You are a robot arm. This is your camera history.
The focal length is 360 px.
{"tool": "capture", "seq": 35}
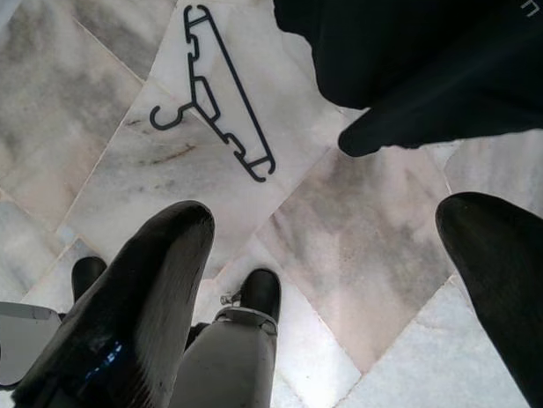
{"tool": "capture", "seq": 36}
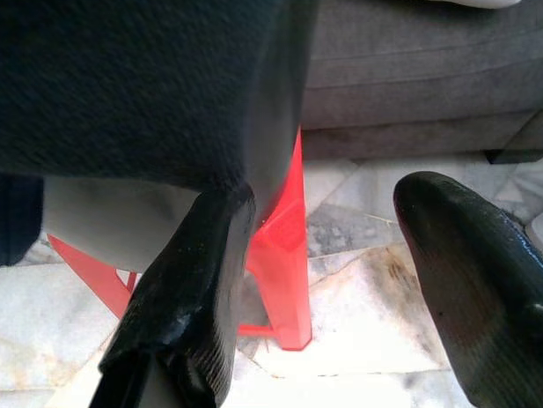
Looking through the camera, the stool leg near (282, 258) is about 342mm away.
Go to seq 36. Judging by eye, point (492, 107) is 593mm from the camera.
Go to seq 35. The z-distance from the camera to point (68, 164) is 655mm.
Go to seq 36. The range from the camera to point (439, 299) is 79mm.
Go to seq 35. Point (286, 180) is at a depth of 639mm.
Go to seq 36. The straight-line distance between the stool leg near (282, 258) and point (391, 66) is 333mm.
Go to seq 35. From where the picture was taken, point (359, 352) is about 619mm away.
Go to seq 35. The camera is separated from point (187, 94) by 655mm.
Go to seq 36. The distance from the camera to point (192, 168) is 84mm.
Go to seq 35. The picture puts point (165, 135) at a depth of 652mm.
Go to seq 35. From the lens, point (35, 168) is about 657mm away.
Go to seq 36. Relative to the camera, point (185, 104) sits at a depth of 71mm.
